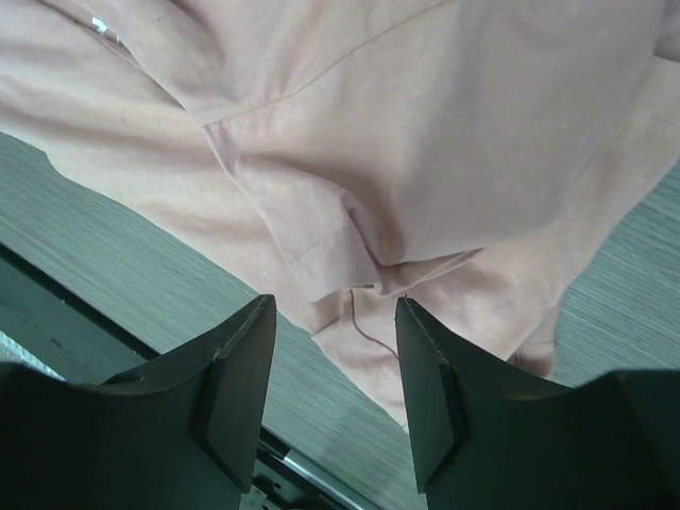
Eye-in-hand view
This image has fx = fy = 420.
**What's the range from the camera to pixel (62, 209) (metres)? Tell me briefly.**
Maybe 0.349 m.

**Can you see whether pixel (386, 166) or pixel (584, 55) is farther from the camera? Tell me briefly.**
Pixel (386, 166), by depth.

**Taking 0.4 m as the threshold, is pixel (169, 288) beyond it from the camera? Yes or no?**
No

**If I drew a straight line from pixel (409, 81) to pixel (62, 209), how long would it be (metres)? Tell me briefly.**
About 0.318 m.

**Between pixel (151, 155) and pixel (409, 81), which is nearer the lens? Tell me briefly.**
Going with pixel (409, 81).

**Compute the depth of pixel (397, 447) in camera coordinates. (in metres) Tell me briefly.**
Around 0.300 m.

